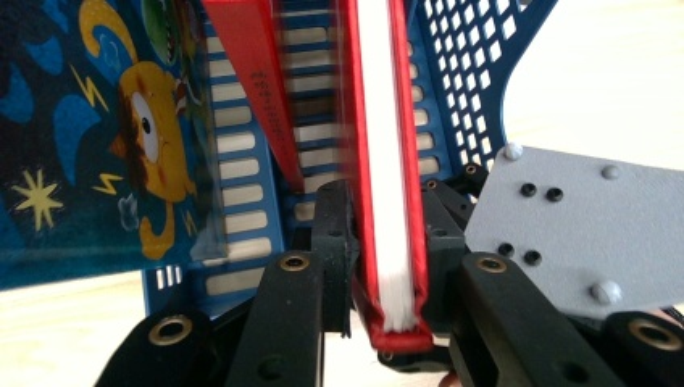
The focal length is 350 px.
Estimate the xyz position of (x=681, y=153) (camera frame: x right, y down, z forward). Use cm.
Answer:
(36.0, -4.1, 36.6)

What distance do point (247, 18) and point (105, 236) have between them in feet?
0.358

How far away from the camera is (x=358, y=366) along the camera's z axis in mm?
295

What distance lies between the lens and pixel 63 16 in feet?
0.419

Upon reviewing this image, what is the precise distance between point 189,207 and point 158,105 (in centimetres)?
6.4

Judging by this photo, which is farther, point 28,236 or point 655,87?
point 655,87

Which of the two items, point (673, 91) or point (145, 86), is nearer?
point (145, 86)

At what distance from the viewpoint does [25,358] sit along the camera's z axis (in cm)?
26.7

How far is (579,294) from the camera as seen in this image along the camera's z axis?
0.092 metres

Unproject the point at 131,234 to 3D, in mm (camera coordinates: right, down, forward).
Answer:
(-91, 18, 153)

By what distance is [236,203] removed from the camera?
0.990 feet

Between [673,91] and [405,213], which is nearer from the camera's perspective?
[405,213]

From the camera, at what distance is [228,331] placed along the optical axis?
67mm

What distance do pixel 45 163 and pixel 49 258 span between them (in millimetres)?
30

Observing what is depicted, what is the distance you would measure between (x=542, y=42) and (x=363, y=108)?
1.242ft

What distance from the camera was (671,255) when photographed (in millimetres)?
86

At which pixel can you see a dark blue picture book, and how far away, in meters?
[79, 121], 0.128 meters

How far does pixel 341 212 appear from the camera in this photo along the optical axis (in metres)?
0.094
